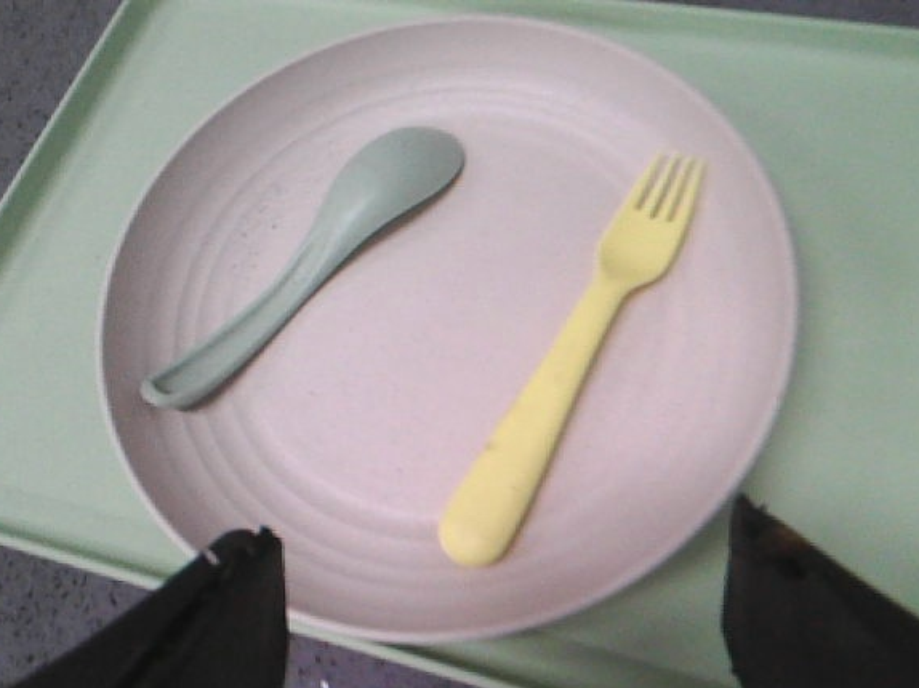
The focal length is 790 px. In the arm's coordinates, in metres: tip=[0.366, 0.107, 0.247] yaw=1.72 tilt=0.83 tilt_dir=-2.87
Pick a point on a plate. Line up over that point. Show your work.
Plate: pixel (341, 440)
Spot straight below the gripper: (562, 671)
Error right in the picture ≈ -0.069 m
Error up in the picture ≈ 0.073 m
Picture right, in the arm's axes = (cos(yaw), sin(yaw)) = (cos(1.72), sin(1.72)) = (-0.149, 0.989)
Picture up, in the arm's axes = (-sin(yaw), cos(yaw)) = (-0.989, -0.149)
Move = error right × picture right + error up × picture up = -0.069 × (-0.149, 0.989) + 0.073 × (-0.989, -0.149) = (-0.062, -0.079) m
Target = tip + move = (0.366, 0.107) + (-0.062, -0.079) = (0.304, 0.028) m
Length of the move = √((-0.062)² + (-0.079)²) = 0.100 m
Lined up before moving (within 0.02 m)? 0.100 ≥ 0.02, so no
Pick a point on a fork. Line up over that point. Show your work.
Fork: pixel (641, 244)
Spot straight below the gripper: (562, 671)
Error right in the picture ≈ 0.036 m
Error up in the picture ≈ 0.138 m
Picture right, in the arm's axes = (cos(yaw), sin(yaw)) = (cos(1.72), sin(1.72)) = (-0.149, 0.989)
Picture up, in the arm's axes = (-sin(yaw), cos(yaw)) = (-0.989, -0.149)
Move = error right × picture right + error up × picture up = 0.036 × (-0.149, 0.989) + 0.138 × (-0.989, -0.149) = (-0.142, 0.015) m
Target = tip + move = (0.366, 0.107) + (-0.142, 0.015) = (0.224, 0.122) m
Length of the move = √((-0.142)² + 0.015²) = 0.143 m
Lined up before moving (within 0.02 m)? 0.143 ≥ 0.02, so no
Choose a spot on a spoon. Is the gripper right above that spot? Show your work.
Spoon: pixel (399, 172)
Spot straight below the gripper: (562, 671)
Error right in the picture ≈ -0.048 m
Error up in the picture ≈ 0.170 m
Picture right, in the arm's axes = (cos(yaw), sin(yaw)) = (cos(1.72), sin(1.72)) = (-0.149, 0.989)
Picture up, in the arm's axes = (-sin(yaw), cos(yaw)) = (-0.989, -0.149)
Move = error right × picture right + error up × picture up = -0.048 × (-0.149, 0.989) + 0.170 × (-0.989, -0.149) = (-0.161, -0.073) m
Target = tip + move = (0.366, 0.107) + (-0.161, -0.073) = (0.205, 0.034) m
Length of the move = √((-0.161)² + (-0.073)²) = 0.177 m
Lined up (within 0.02 m)? 0.177 ≥ 0.02, so no
